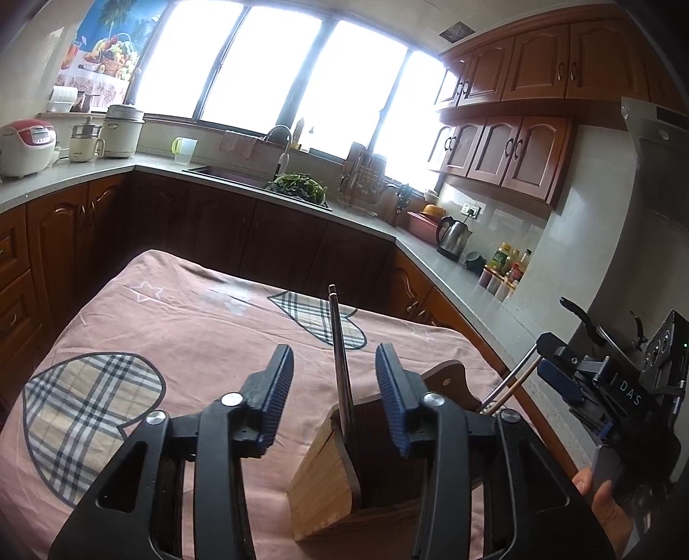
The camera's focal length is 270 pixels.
The depth gap between pixel (470, 85) and the farther pixel (167, 123) is 27 centimetres.
When the open-topped utensil holder seen at (321, 483) and the wooden wall cupboards seen at (517, 147) are compared by camera distance, the farther is the wooden wall cupboards.
Between pixel (367, 367) and pixel (163, 155), the lens is nearest to pixel (367, 367).
Comparing pixel (306, 482) and pixel (531, 232), the smaller distance from the camera belongs to pixel (306, 482).
The range from the camera to pixel (519, 186) is 88 centimetres.
The wooden wall cupboards seen at (517, 147) and pixel (531, 232) are 44 centimetres apart.
